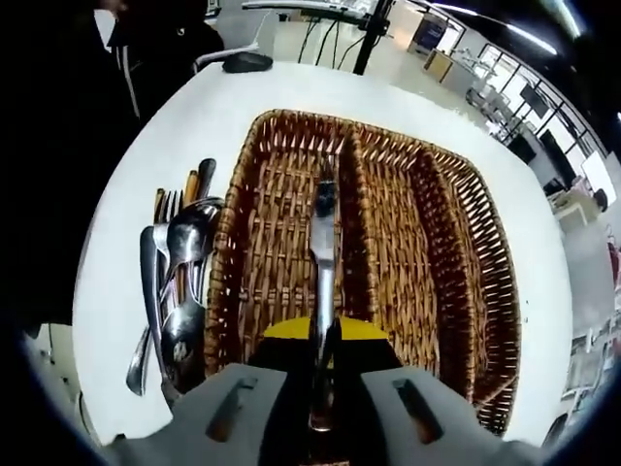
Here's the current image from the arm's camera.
**How far away does the surface at 439,269 sit from the point where this was shot? No need to be exact. Write numbers in words.**
sixteen centimetres

**Checking: how far is the surface at 429,367 from the surface at 185,168? No need to be exact. Write numbers in words.**
thirty centimetres

**Distance of the surface at 270,143 from the lens? No need to be exact. Write numbers in words.**
eighteen centimetres

